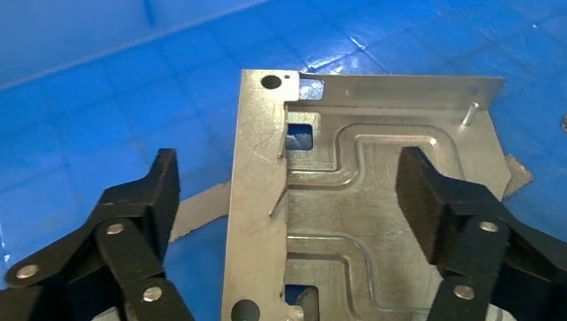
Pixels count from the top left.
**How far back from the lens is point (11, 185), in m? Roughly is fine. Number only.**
0.28

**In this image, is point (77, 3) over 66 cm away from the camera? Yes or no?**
no

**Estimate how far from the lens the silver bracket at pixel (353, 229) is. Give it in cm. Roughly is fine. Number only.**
24

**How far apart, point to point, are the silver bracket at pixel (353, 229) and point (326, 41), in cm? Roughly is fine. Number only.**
19

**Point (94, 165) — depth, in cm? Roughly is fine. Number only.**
29

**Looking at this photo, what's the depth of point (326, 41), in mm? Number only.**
371

